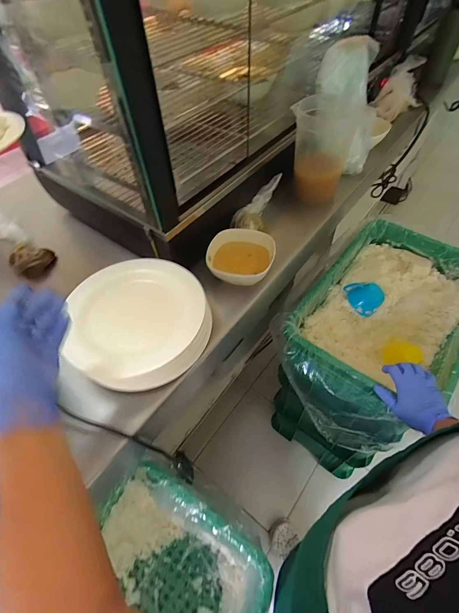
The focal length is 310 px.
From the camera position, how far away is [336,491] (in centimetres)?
131.7

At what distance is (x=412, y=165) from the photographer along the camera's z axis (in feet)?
6.179

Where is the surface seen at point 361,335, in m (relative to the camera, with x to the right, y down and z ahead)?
(0.353, 0.078, 0.837)

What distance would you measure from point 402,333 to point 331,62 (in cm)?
69.5

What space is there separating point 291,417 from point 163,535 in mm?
548

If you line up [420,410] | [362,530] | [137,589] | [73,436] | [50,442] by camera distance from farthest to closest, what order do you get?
[137,589] → [420,410] → [73,436] → [50,442] → [362,530]

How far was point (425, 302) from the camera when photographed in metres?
0.856

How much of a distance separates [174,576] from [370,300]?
2.565 ft

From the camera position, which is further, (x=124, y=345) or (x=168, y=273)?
(x=168, y=273)

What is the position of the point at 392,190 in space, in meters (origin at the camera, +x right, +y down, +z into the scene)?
(1.057, -0.751, 2.027)

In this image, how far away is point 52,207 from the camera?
869 mm

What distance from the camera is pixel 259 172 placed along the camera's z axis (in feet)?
2.418

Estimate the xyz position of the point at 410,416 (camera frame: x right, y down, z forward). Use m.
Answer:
(0.335, 0.204, 0.580)

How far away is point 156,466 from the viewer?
58.0 cm

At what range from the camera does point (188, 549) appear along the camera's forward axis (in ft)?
2.260

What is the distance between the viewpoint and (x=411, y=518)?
21.4 cm

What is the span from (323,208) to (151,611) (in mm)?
988

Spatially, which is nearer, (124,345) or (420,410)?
(124,345)

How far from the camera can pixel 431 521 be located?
204 mm

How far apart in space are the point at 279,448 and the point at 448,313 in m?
0.909

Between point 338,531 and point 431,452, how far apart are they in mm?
119

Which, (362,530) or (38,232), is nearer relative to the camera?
(362,530)

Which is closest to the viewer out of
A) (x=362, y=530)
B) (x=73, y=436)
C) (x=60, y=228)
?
(x=362, y=530)
